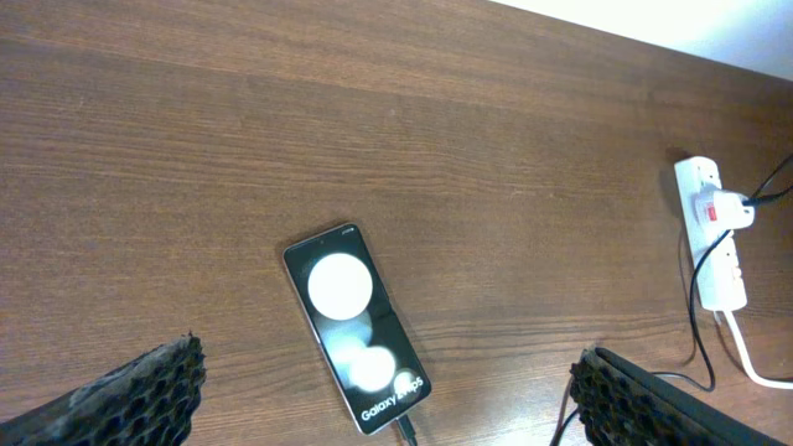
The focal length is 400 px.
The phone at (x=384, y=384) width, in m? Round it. About 0.07 metres.
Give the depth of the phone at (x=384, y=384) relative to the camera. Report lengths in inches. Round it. About 13 inches.
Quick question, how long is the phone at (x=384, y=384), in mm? About 165 millimetres.
